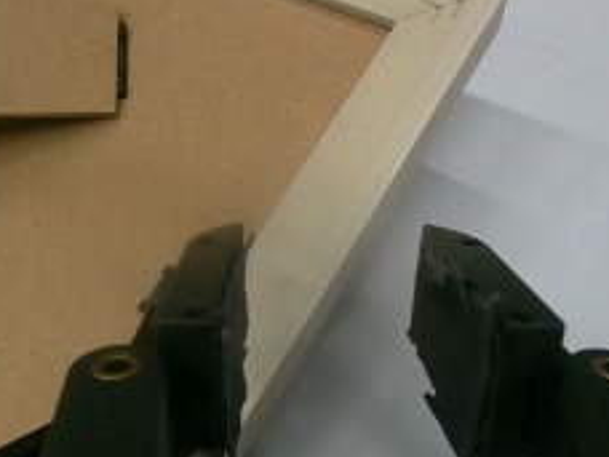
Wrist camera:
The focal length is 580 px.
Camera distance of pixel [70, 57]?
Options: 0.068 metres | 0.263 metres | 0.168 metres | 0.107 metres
0.168 metres
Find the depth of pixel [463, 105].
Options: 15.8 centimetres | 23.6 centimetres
23.6 centimetres
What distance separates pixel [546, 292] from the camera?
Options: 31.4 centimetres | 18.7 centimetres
18.7 centimetres
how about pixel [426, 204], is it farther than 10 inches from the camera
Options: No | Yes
No
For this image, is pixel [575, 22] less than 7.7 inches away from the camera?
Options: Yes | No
No
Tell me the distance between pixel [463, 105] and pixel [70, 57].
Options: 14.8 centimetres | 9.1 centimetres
14.8 centimetres
